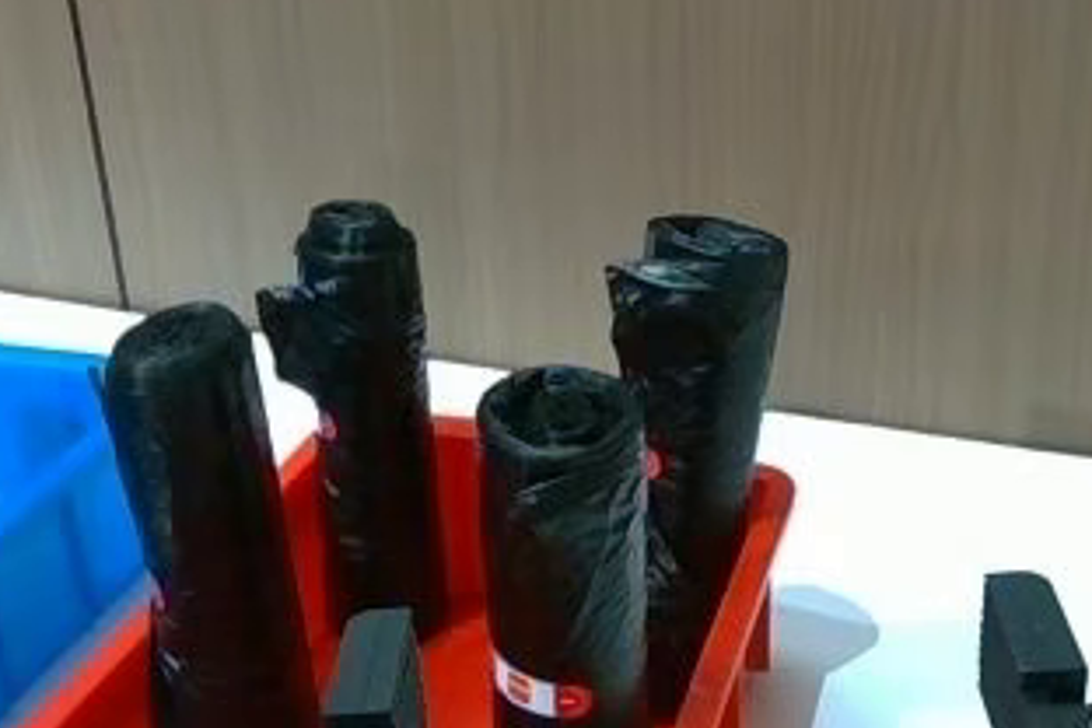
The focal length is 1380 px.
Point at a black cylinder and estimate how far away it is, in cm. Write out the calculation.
Position in the image: (561, 428)
Edges: (496, 657), (643, 652)
Size in the image = sqrt((643 - 496)^2 + (657 - 652)^2) = 147 px
Actual size ≈ 3.7 cm
Depth = focal length * actual size / size in the image = 1380 * 3.7 / 147 = 34.7 cm
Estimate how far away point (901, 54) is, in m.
0.582
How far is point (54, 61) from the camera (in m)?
0.720
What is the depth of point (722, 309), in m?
0.422
